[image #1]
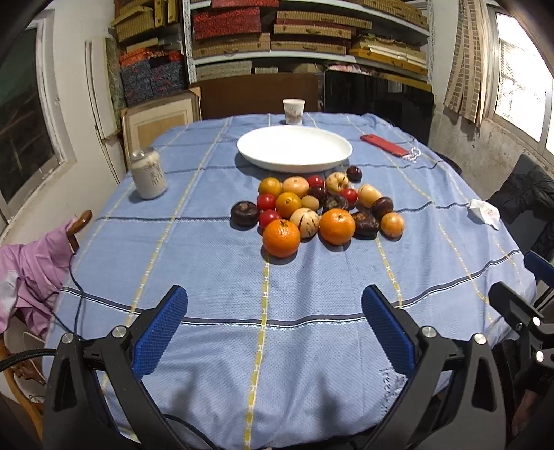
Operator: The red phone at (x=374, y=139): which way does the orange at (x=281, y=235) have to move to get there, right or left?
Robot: Right
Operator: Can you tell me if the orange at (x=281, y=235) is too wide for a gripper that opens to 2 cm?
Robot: Yes
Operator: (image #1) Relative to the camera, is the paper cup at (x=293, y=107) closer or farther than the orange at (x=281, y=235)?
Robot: Farther
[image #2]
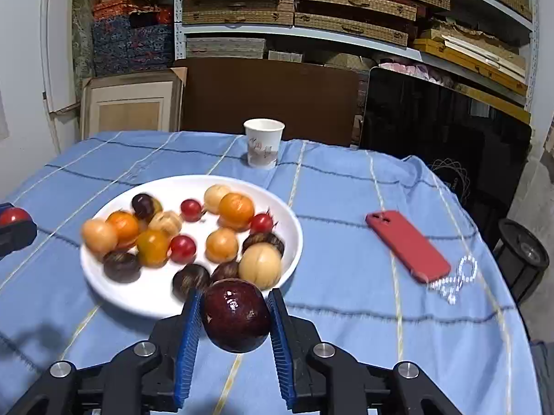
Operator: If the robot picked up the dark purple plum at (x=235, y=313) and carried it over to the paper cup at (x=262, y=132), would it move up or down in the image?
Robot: Up
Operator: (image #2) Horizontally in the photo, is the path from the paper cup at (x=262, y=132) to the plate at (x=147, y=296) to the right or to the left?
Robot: Left
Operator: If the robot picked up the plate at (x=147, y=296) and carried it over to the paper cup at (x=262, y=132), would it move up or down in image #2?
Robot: Up
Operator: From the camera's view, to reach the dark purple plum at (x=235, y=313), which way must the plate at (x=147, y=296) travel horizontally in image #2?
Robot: Right
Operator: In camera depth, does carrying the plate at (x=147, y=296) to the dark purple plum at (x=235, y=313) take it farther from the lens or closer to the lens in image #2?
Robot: Closer
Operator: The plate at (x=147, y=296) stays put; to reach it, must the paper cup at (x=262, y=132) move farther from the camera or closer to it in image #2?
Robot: Closer
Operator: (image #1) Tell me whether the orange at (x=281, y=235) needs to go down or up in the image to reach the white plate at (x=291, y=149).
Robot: Up
